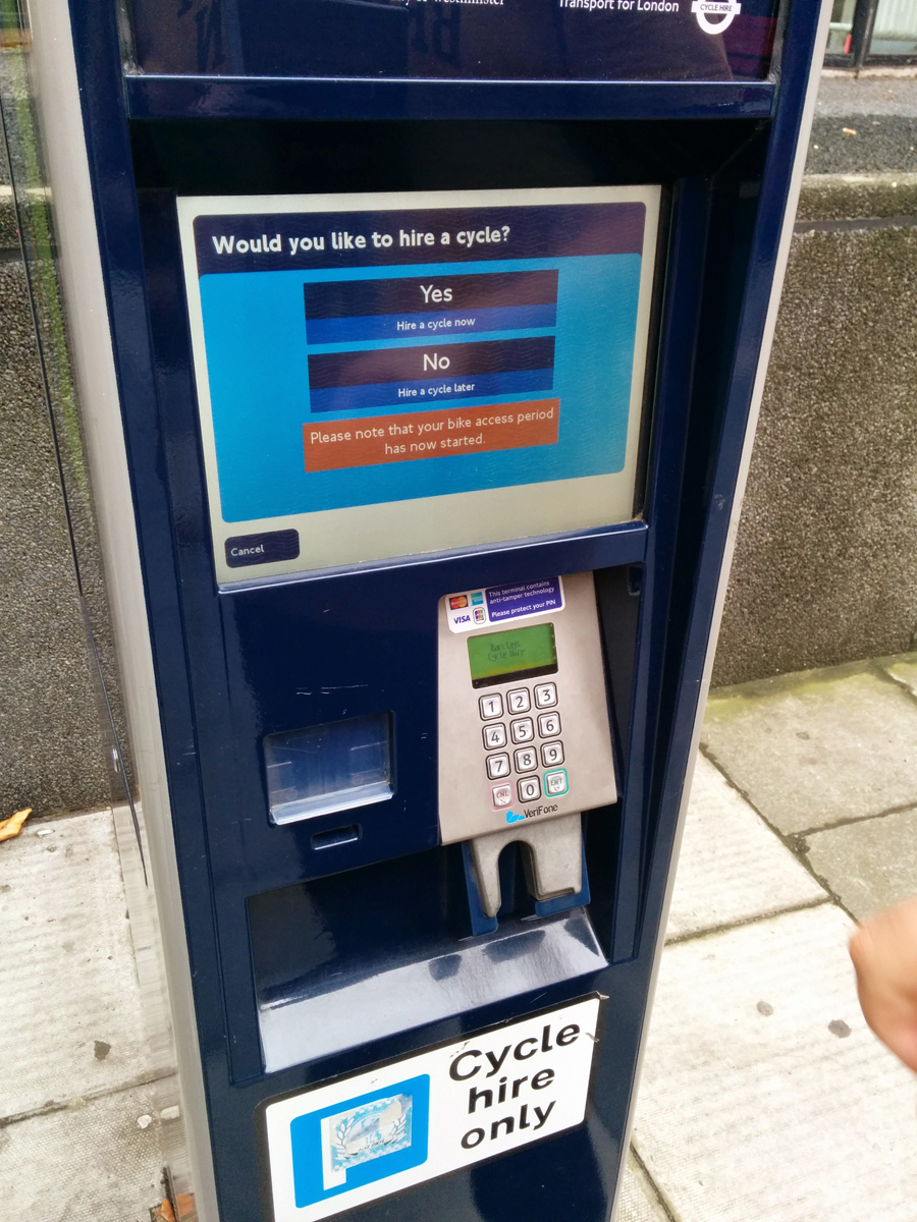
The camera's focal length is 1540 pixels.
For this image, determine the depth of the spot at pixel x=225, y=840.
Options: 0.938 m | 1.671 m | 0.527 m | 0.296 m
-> 0.938 m
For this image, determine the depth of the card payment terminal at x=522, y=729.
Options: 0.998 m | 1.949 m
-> 0.998 m
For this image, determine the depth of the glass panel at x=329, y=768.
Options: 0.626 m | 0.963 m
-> 0.963 m
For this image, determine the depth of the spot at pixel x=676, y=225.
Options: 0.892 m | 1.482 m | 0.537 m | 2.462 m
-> 0.892 m
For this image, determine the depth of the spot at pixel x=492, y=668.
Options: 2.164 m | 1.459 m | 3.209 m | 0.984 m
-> 0.984 m
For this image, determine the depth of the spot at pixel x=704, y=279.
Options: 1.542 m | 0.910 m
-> 0.910 m
